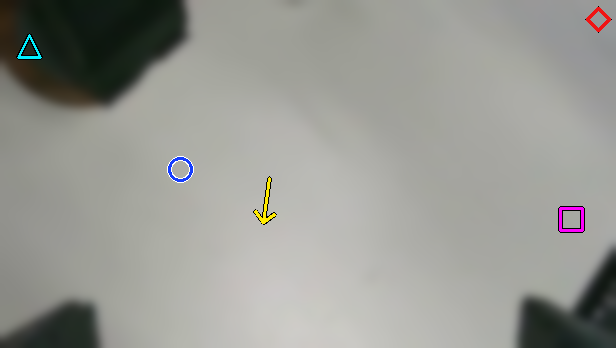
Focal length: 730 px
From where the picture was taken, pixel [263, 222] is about 473 millimeters away.
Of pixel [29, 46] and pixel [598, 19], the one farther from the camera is pixel [598, 19].
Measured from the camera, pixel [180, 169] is 459 millimeters away.
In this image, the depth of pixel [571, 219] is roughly 577 millimeters.
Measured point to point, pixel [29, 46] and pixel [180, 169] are 113 millimeters apart.
